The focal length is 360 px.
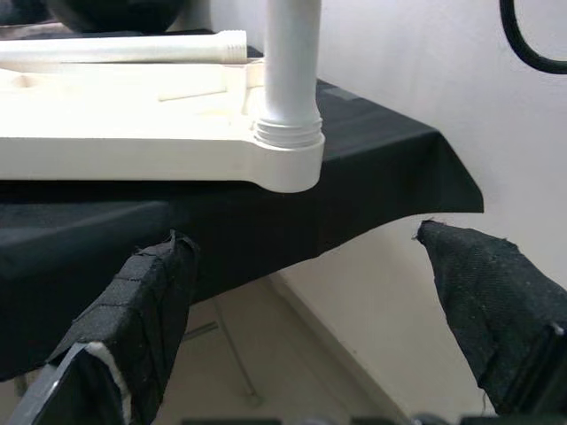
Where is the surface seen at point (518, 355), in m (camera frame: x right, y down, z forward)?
(0.045, 0.027, 0.067)

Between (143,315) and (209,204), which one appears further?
(209,204)

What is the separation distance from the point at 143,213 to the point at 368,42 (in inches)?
18.09

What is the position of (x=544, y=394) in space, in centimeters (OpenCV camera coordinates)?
(4.7, 3.2, 6.4)

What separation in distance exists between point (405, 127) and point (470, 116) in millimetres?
122

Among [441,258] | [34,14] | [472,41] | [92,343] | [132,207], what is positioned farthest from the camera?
[34,14]

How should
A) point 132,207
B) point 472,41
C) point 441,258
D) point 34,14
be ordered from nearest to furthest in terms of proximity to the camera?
point 441,258 < point 132,207 < point 472,41 < point 34,14

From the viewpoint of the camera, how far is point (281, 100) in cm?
25.8

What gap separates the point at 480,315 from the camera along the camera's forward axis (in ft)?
0.256

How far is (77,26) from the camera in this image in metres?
0.831

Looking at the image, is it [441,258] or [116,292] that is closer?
[116,292]

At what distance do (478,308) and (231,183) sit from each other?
0.241 metres

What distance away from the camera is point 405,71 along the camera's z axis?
1.697 ft

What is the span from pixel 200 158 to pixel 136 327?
22.5 cm

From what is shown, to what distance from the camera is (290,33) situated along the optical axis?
0.233 metres

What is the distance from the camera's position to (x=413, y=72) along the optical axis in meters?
0.508

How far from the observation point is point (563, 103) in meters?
0.379

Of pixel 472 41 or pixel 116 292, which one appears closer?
pixel 116 292

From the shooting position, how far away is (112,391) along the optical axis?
6.4 cm

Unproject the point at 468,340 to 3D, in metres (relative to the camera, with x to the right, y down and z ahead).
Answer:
(0.043, 0.029, 0.082)

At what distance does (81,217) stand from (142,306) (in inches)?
8.66

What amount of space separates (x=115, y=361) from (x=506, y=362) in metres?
0.074

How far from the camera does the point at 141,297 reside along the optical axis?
7.1 cm
